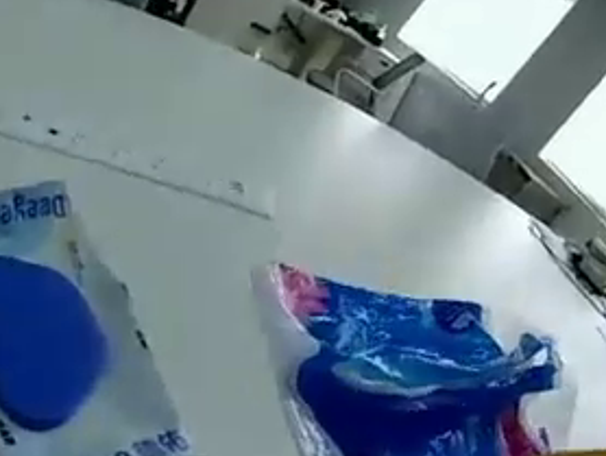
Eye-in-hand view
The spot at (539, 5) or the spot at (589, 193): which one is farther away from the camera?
The spot at (539, 5)

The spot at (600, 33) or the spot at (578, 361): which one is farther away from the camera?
The spot at (600, 33)

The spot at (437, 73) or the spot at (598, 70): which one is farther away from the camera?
The spot at (437, 73)

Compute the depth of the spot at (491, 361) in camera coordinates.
0.6 feet

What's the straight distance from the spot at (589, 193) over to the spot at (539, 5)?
5.5 feet

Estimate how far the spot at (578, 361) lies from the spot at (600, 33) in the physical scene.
8.7 feet

